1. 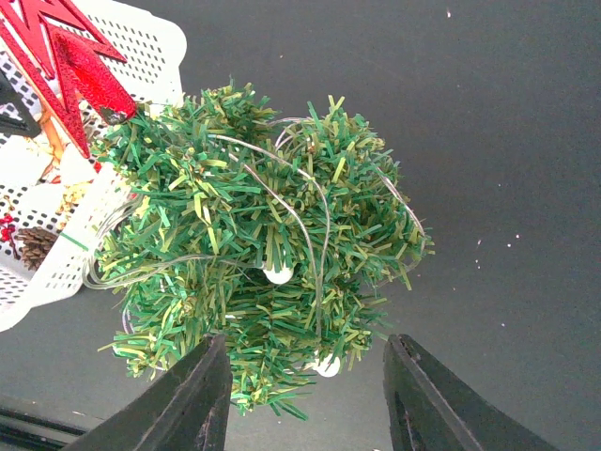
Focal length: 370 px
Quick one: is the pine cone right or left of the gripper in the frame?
Left.
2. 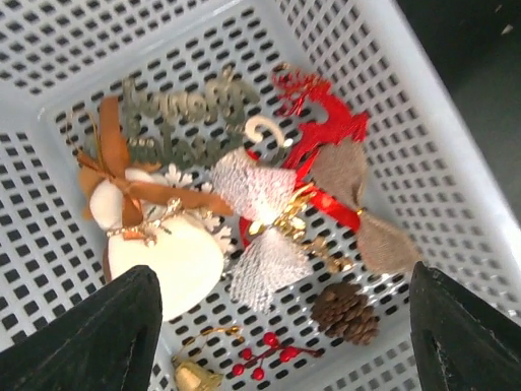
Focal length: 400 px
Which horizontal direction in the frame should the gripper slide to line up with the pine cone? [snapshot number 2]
Right.
